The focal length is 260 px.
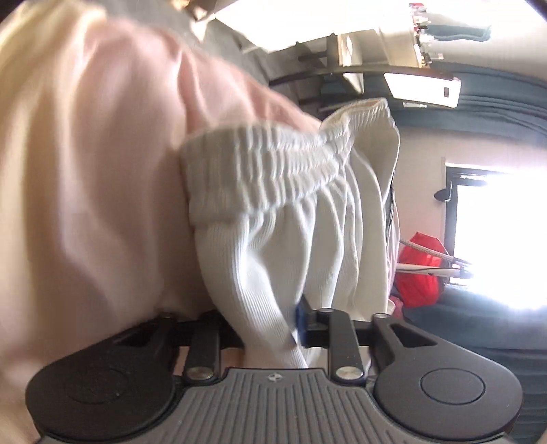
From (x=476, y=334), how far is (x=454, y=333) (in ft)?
0.573

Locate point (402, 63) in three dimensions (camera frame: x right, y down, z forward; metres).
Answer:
(0.609, -0.859, 0.915)

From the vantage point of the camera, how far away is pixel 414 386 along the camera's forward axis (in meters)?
0.050

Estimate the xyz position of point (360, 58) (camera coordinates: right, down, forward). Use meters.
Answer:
(0.498, -1.084, 1.195)

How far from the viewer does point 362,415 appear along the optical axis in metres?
0.045

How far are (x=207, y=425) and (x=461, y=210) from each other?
2021 millimetres

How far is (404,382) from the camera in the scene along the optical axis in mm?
53

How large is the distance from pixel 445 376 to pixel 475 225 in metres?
1.984

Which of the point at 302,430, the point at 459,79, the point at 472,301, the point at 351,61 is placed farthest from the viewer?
the point at 472,301

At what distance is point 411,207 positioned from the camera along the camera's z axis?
5.213 ft

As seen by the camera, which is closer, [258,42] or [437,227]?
[258,42]

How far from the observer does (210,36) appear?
0.843 meters

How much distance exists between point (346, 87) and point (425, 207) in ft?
3.119

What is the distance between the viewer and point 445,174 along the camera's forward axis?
4.785 ft

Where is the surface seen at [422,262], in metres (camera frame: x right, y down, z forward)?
(0.795, 0.131, 1.241)

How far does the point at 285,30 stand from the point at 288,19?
2.95 inches

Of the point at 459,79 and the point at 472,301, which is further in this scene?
the point at 472,301

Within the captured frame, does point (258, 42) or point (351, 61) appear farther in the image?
point (351, 61)

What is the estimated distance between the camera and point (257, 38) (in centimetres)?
88.7

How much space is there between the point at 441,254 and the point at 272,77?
133.7cm

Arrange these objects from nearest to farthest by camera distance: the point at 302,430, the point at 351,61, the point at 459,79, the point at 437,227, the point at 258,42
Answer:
the point at 302,430 < the point at 459,79 < the point at 258,42 < the point at 351,61 < the point at 437,227

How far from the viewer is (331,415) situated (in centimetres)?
4.6

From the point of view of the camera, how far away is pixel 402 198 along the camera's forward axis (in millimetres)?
1620
